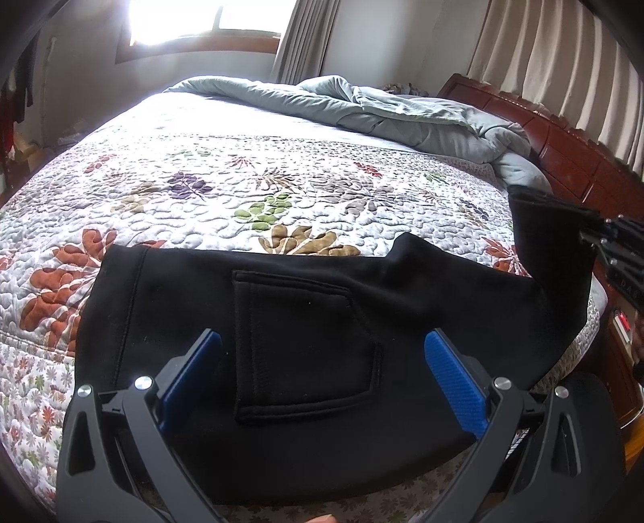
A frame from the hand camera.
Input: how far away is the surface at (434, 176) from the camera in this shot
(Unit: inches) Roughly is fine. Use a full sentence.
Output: In this image, the depth of the surface at (434, 176) is roughly 25 inches.
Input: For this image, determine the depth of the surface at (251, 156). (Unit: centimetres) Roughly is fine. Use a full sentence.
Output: From the viewpoint of this photo, the surface at (251, 156) is 45 centimetres away.
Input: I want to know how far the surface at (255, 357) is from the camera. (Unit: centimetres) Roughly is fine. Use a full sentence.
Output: The surface at (255, 357) has a depth from the camera of 13 centimetres.
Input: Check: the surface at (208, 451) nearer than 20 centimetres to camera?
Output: yes
